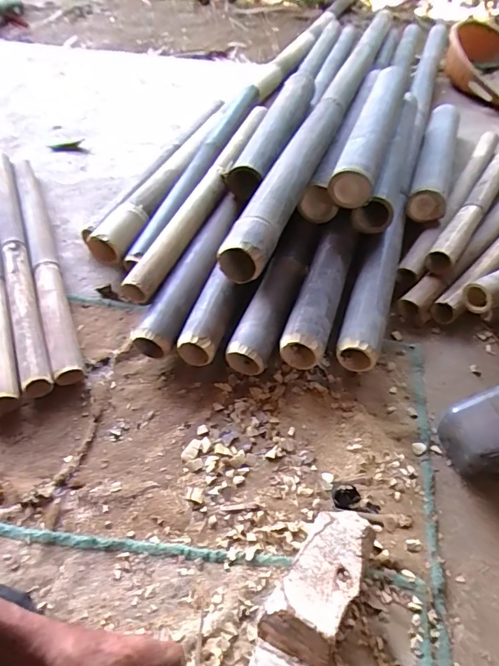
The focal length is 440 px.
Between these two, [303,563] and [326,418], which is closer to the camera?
[303,563]

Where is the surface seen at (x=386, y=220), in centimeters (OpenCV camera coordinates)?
(25.7, -21.0, 83.0)

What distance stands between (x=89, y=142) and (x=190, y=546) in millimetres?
978

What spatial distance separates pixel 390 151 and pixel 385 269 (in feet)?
0.911

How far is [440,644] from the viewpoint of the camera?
0.513m

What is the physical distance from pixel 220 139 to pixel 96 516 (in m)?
0.810

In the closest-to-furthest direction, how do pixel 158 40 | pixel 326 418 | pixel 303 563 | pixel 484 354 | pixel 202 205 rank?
1. pixel 303 563
2. pixel 326 418
3. pixel 484 354
4. pixel 202 205
5. pixel 158 40

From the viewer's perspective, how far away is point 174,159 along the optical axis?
0.981 m

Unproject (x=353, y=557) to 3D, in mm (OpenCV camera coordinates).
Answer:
(121, 260, 515)

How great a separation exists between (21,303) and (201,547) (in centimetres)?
48.8

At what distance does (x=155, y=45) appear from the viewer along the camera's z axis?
2.057m

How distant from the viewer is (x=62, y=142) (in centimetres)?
115.1

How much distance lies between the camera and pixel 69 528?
58.1 cm

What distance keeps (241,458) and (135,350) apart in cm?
25.7

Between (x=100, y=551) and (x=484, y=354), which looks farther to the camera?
(x=484, y=354)

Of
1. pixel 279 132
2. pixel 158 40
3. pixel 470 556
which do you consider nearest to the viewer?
pixel 470 556

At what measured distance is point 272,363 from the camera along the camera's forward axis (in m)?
0.736

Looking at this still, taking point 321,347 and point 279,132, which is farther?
point 279,132

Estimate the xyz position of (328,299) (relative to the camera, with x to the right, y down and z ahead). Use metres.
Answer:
(0.128, -0.055, 0.722)

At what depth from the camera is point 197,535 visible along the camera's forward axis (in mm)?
581

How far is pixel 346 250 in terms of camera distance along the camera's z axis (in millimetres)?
801

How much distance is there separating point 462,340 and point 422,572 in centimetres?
40.7

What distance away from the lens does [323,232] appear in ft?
2.789
